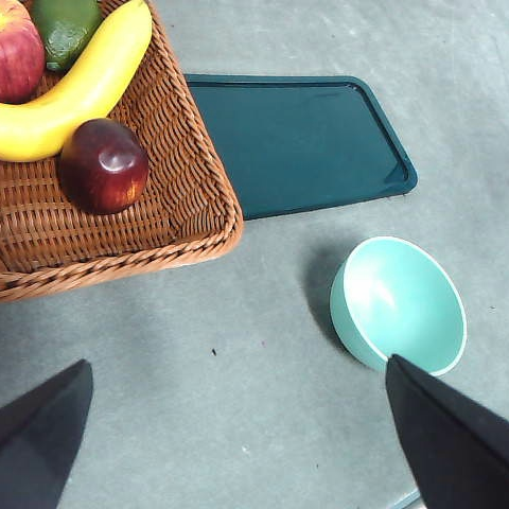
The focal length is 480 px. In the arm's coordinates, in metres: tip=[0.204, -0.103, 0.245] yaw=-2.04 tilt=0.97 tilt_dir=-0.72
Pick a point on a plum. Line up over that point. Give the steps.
Plum: pixel (103, 163)
Spot straight below the gripper: (117, 487)
Offset right in the picture ≈ -0.047 m
Offset up in the picture ≈ 0.185 m
Picture right, in the arm's axes = (cos(yaw), sin(yaw)) = (cos(-2.04), sin(-2.04)) = (-0.452, -0.892)
Picture up, in the arm's axes = (-sin(yaw), cos(yaw)) = (0.892, -0.452)
Move = offset right * picture right + offset up * picture up = -0.047 * (-0.452, -0.892) + 0.185 * (0.892, -0.452) = (0.186, -0.042) m
Target = tip + move = (0.204, -0.103) + (0.186, -0.042) = (0.390, -0.145) m
Distance to move = sqrt(0.186^2 + (-0.042)^2) = 0.191 m
Already lined up (within 0.02 m)? 0.191 >= 0.02, so no
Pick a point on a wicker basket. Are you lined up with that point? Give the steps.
Wicker basket: pixel (204, 180)
Spot straight below the gripper: (117, 487)
Offset right in the picture ≈ 0.027 m
Offset up in the picture ≈ 0.207 m
Picture right, in the arm's axes = (cos(yaw), sin(yaw)) = (cos(-2.04), sin(-2.04)) = (-0.452, -0.892)
Picture up, in the arm's axes = (-sin(yaw), cos(yaw)) = (0.892, -0.452)
Move = offset right * picture right + offset up * picture up = 0.027 * (-0.452, -0.892) + 0.207 * (0.892, -0.452) = (0.172, -0.118) m
Target = tip + move = (0.204, -0.103) + (0.172, -0.118) = (0.376, -0.221) m
Distance to move = sqrt(0.172^2 + (-0.118)^2) = 0.209 m
Lined up (within 0.02 m)? 0.209 >= 0.02, so no
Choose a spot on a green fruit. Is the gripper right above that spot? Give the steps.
Green fruit: pixel (69, 23)
Spot straight below the gripper: (117, 487)
Offset right in the picture ≈ -0.093 m
Offset up in the picture ≈ 0.313 m
Picture right, in the arm's axes = (cos(yaw), sin(yaw)) = (cos(-2.04), sin(-2.04)) = (-0.452, -0.892)
Picture up, in the arm's axes = (-sin(yaw), cos(yaw)) = (0.892, -0.452)
Move = offset right * picture right + offset up * picture up = -0.093 * (-0.452, -0.892) + 0.313 * (0.892, -0.452) = (0.321, -0.059) m
Target = tip + move = (0.204, -0.103) + (0.321, -0.059) = (0.525, -0.162) m
Distance to move = sqrt(0.321^2 + (-0.059)^2) = 0.326 m
Lined up (within 0.02 m)? 0.326 >= 0.02, so no
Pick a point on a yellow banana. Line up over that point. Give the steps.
Yellow banana: pixel (54, 101)
Spot straight below the gripper: (117, 487)
Offset right in the picture ≈ -0.089 m
Offset up in the picture ≈ 0.241 m
Picture right, in the arm's axes = (cos(yaw), sin(yaw)) = (cos(-2.04), sin(-2.04)) = (-0.452, -0.892)
Picture up, in the arm's axes = (-sin(yaw), cos(yaw)) = (0.892, -0.452)
Move = offset right * picture right + offset up * picture up = -0.089 * (-0.452, -0.892) + 0.241 * (0.892, -0.452) = (0.255, -0.030) m
Target = tip + move = (0.204, -0.103) + (0.255, -0.030) = (0.459, -0.133) m
Distance to move = sqrt(0.255^2 + (-0.030)^2) = 0.257 m
Already lined up (within 0.02 m)? 0.257 >= 0.02, so no
